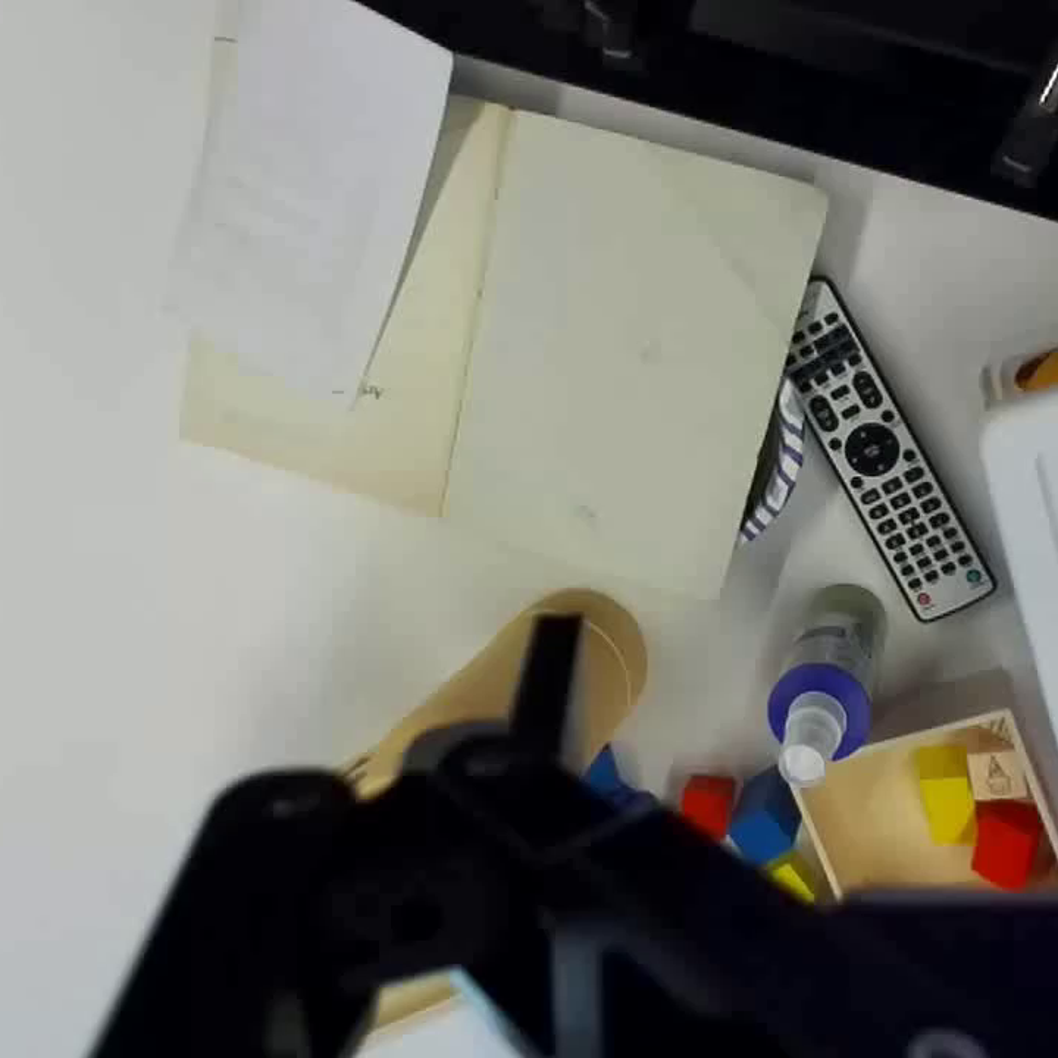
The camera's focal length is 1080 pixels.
(1) Determine whether the remote is narrower than 8 centimeters. Write 1 for yes and 0 for no.
Solution: 1
(2) How far does the camera sit from the remote (cm)? Round it.
Solution: It's about 60 centimeters away.
(3) Length of the remote (longest side) (cm)? Round it.
Solution: around 19 centimeters
